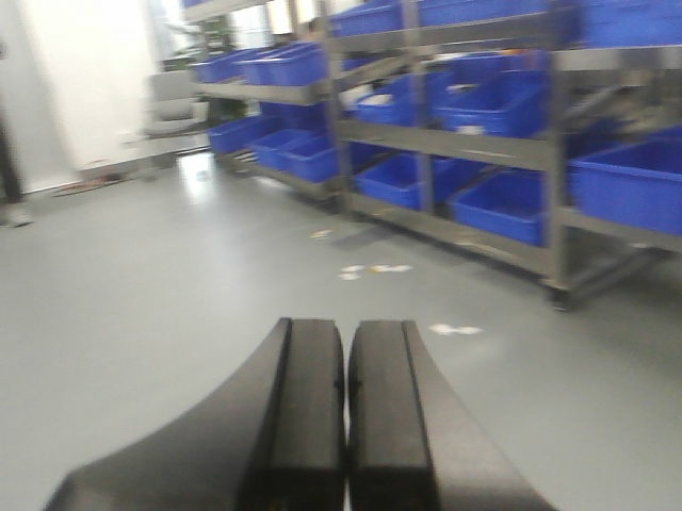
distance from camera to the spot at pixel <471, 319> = 1846 mm
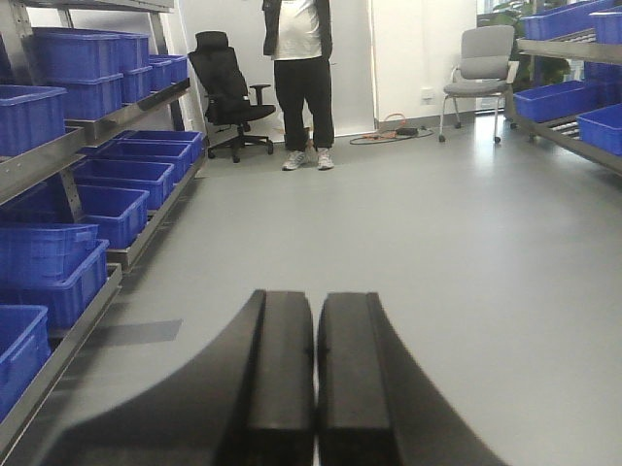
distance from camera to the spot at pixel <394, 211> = 2631 mm
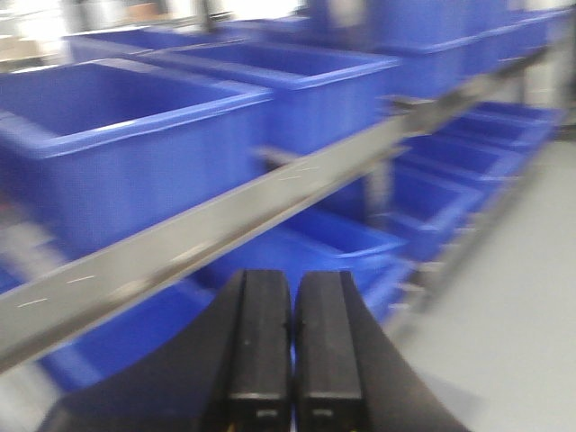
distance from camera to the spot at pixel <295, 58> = 1122 mm
